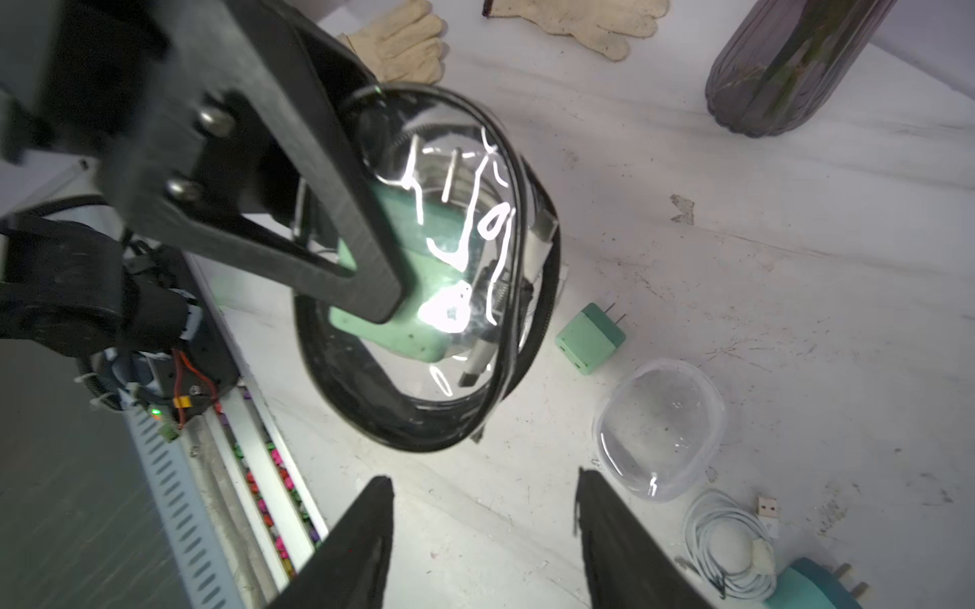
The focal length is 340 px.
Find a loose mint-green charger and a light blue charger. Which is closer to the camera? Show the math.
Loose mint-green charger: at (589, 340), depth ≈ 28.9 cm
Light blue charger: at (813, 585), depth ≈ 22.9 cm
Depths: 22.9 < 28.9
Closer: light blue charger
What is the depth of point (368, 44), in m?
0.450
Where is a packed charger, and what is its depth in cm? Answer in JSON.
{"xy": [422, 321], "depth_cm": 10.2}
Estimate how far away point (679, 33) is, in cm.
39.8
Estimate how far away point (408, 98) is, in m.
0.094
